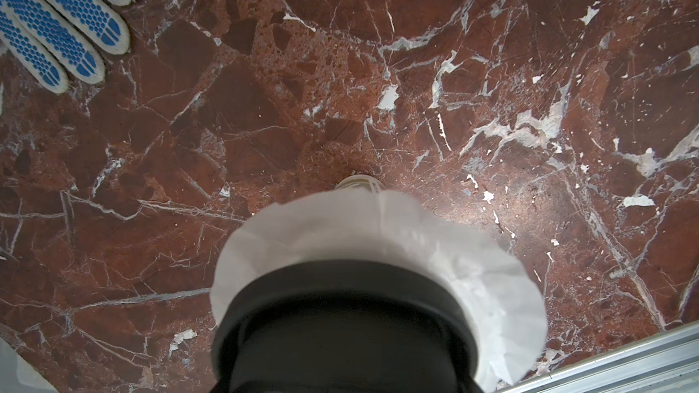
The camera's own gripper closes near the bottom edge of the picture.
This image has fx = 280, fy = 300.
- approach-axis distance from fingertips to the blue glove at 14,2: 0.212 m
- hand-cam up/down offset from the gripper's centerline to the blue glove at 14,2: 0.135 m up
- left/right shift for the blue glove at 14,2: 0.263 m to the left
